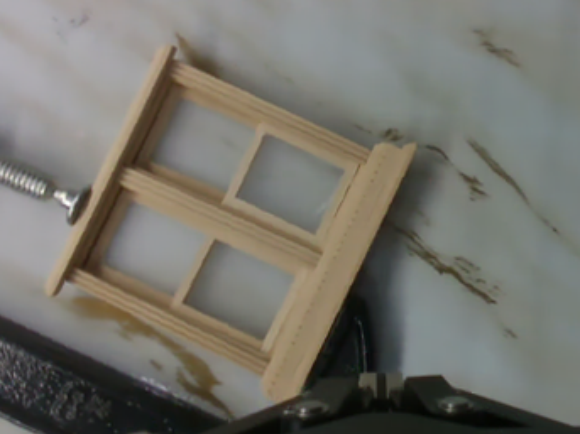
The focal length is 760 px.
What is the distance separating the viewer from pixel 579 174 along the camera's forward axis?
1.341 ft

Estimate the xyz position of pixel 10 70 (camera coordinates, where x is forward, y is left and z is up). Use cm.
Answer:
(44.8, 15.3, 8.2)

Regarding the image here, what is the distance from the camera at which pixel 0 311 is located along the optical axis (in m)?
0.455

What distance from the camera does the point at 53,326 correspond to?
45.2 centimetres

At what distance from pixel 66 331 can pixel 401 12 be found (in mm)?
257

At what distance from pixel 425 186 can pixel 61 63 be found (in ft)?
0.700

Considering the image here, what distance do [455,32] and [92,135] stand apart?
0.211m

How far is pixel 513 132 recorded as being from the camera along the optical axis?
0.413 m

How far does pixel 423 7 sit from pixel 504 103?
71 millimetres

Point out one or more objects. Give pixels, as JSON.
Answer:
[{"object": "window", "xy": [230, 218]}]

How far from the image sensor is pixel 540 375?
0.416 m

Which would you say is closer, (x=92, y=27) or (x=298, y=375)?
(x=298, y=375)

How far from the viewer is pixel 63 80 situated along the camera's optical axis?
444mm

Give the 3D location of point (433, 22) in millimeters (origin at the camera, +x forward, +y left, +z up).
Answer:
(416, -80, 109)

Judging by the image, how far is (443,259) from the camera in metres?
0.421

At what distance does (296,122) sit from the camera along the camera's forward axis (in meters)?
0.415

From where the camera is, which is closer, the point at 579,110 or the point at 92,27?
the point at 579,110
